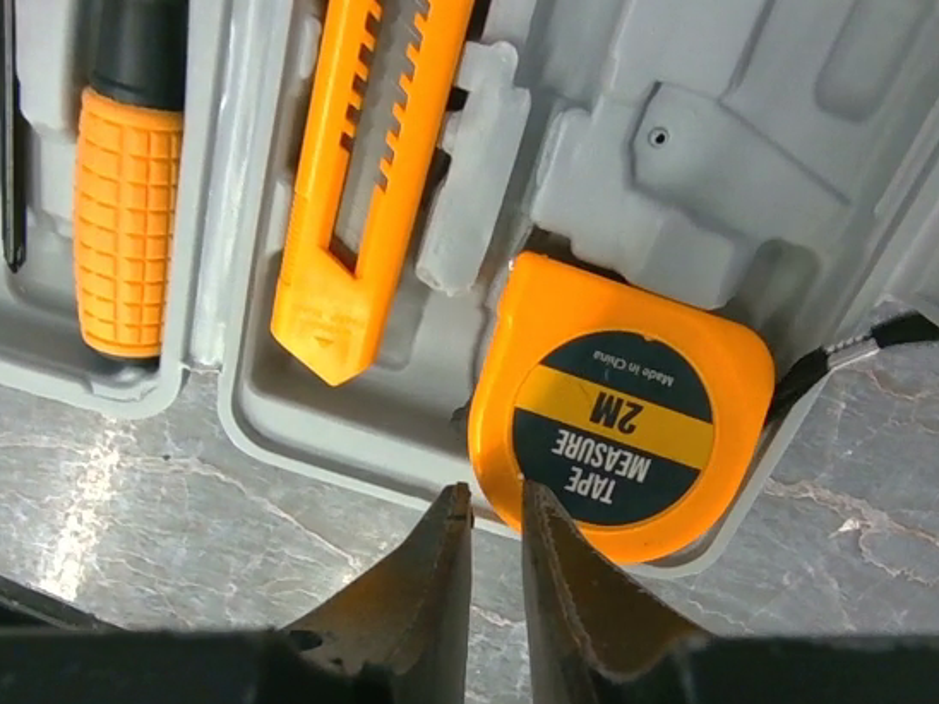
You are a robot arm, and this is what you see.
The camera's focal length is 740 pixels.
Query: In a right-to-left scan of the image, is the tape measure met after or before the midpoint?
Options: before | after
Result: before
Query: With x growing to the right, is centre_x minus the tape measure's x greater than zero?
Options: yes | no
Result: no
